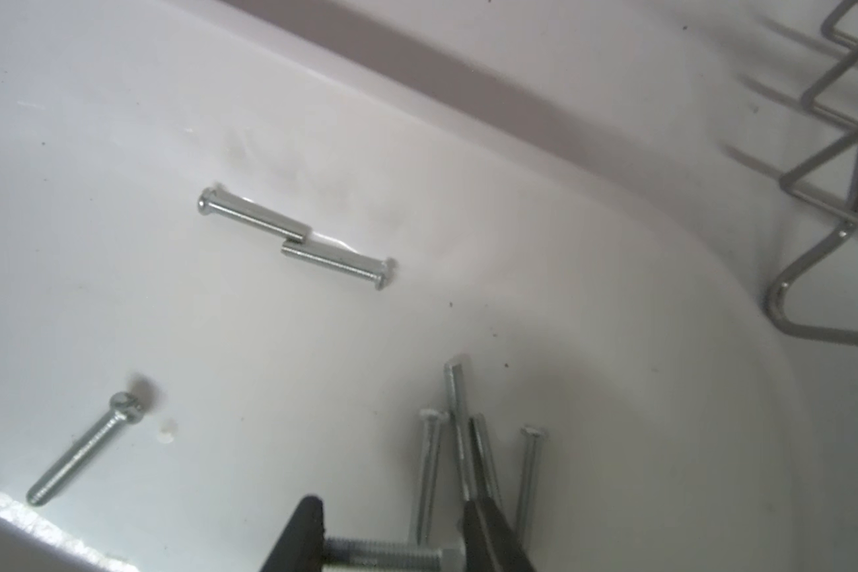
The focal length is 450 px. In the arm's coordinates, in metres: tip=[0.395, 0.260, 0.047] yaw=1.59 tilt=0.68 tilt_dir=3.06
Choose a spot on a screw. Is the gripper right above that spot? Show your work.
Screw: pixel (123, 404)
Where the gripper would land: (384, 480)
Gap right in the image ≈ -0.074 m
Gap up in the image ≈ 0.019 m
Image right, in the arm's axes = (cos(yaw), sin(yaw)) = (cos(1.59), sin(1.59)) = (-0.019, 1.000)
Image up, in the arm's axes = (-sin(yaw), cos(yaw)) = (-1.000, -0.019)
Move = gap right × image right + gap up × image up = -0.074 × (-0.019, 1.000) + 0.019 × (-1.000, -0.019) = (-0.018, -0.074) m
Goal = tip + move = (0.395, 0.260) + (-0.018, -0.074) = (0.377, 0.186) m
Distance to move = √((-0.018)² + (-0.074)²) = 0.076 m
Lined up (within 0.02 m)? 0.076 ≥ 0.02, so no
